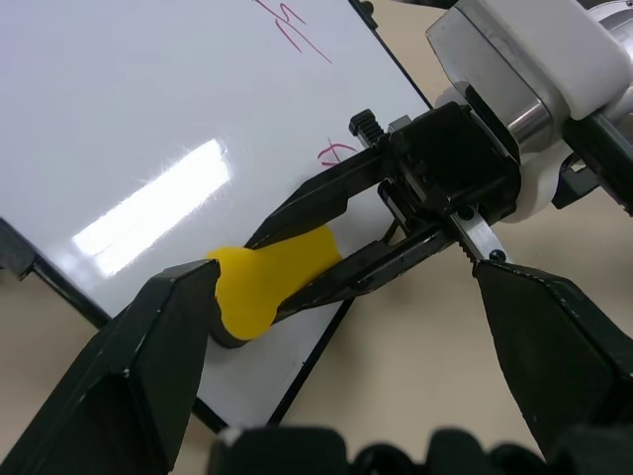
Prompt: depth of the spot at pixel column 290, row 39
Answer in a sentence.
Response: The camera is separated from the spot at pixel column 290, row 39 by 9.5 inches.

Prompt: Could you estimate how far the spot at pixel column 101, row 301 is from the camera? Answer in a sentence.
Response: The distance from the camera to the spot at pixel column 101, row 301 is 5.4 inches.

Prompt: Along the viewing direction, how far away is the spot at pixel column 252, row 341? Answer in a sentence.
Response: Measured from the camera, the spot at pixel column 252, row 341 is 6.7 inches away.

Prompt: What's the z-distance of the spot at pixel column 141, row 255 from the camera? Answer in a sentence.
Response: The spot at pixel column 141, row 255 lies at roughly 5.9 inches from the camera.

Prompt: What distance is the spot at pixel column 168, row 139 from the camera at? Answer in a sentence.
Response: The distance between the lens and the spot at pixel column 168, row 139 is 6.7 inches.

